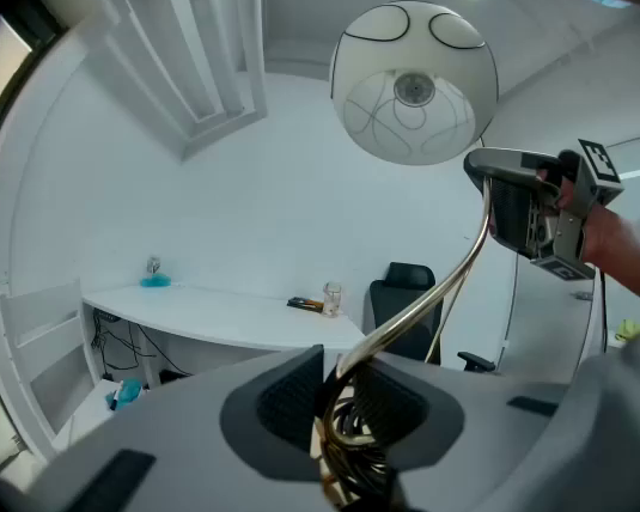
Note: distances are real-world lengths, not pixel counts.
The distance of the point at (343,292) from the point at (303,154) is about 0.939m.
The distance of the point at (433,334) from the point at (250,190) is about 1.463m.
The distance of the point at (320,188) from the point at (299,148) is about 0.313m.
